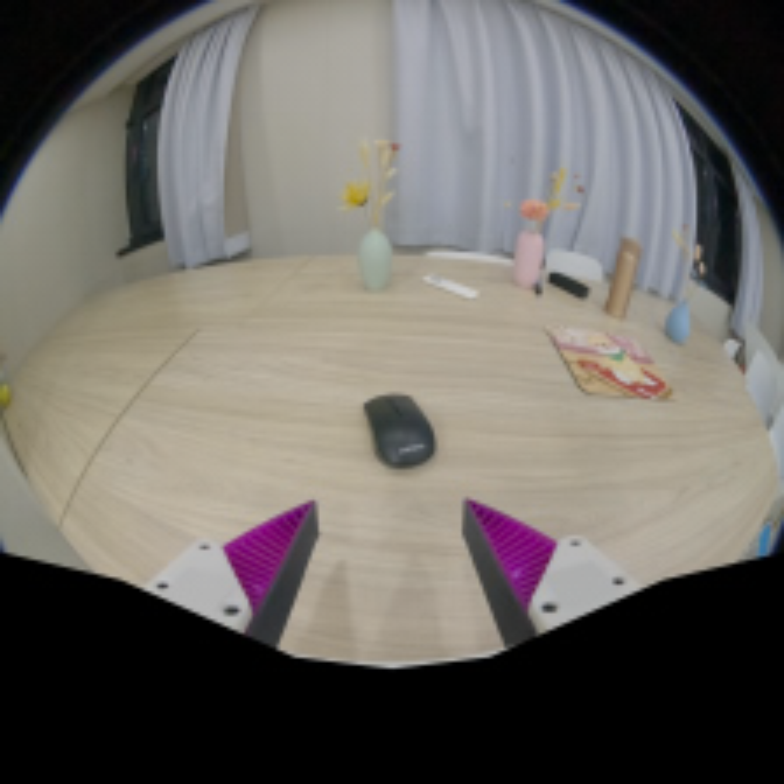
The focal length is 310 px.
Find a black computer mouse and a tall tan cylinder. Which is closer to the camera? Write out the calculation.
Black computer mouse: pixel (400, 432), depth ≈ 28.9 cm
Tall tan cylinder: pixel (631, 250), depth ≈ 48.7 cm
Depths: 28.9 < 48.7
Answer: black computer mouse
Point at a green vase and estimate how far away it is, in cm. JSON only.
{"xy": [372, 250], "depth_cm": 56.4}
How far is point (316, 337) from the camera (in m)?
0.487
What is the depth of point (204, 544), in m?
0.091
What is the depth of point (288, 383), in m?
0.397
